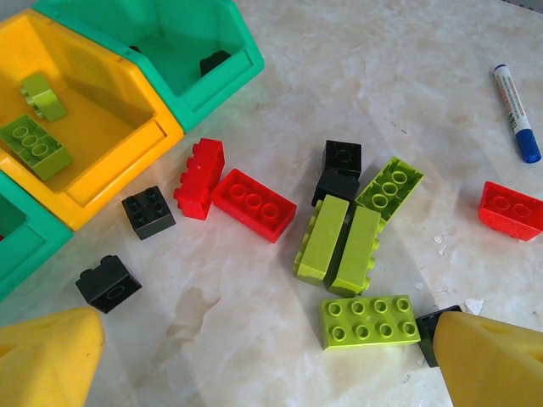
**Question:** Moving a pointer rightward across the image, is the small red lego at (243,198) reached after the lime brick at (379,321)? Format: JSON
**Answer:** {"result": "no"}

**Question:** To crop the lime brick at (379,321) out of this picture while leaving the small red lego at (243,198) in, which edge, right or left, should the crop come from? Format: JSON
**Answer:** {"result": "right"}

